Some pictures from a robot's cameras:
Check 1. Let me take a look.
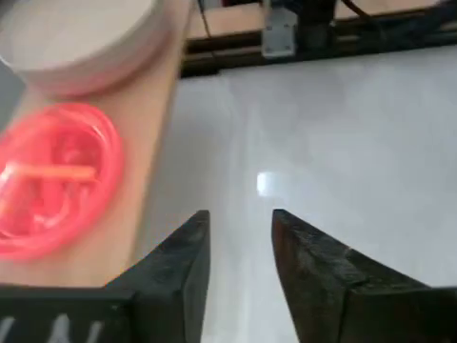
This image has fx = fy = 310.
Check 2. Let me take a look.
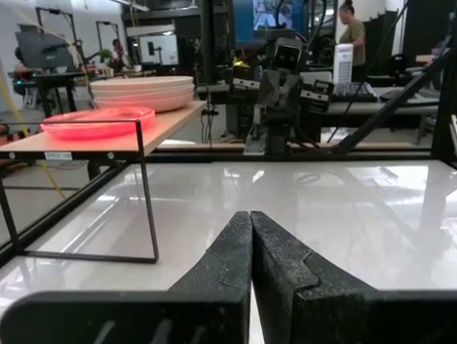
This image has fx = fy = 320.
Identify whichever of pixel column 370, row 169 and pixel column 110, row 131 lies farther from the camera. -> pixel column 370, row 169
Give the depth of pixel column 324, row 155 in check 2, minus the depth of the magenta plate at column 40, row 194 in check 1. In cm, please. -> 45.6
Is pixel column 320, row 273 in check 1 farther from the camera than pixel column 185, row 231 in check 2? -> no
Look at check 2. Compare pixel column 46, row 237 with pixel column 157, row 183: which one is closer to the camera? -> pixel column 46, row 237
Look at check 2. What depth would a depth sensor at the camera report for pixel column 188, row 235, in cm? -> 45.2
